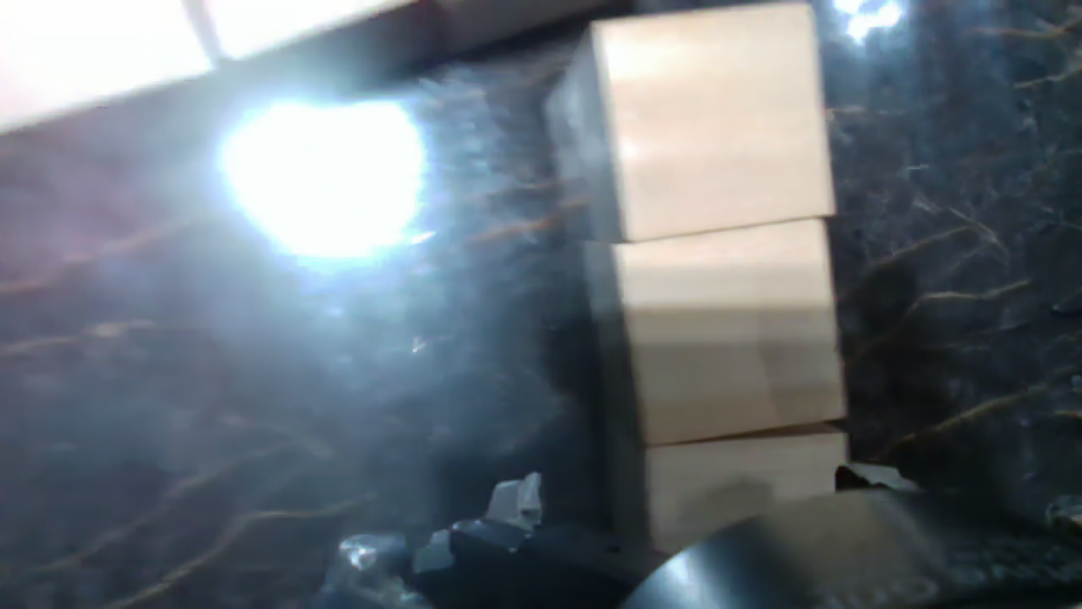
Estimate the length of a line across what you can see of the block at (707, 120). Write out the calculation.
True size ~ 9.0 cm
Opposite edges: (553, 138), (822, 108)
Size in pixels = sqrt((822 - 553)**2 + (138 - 108)**2) = 271 px
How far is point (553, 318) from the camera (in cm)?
27.1
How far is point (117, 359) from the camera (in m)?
0.255
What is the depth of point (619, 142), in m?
0.210
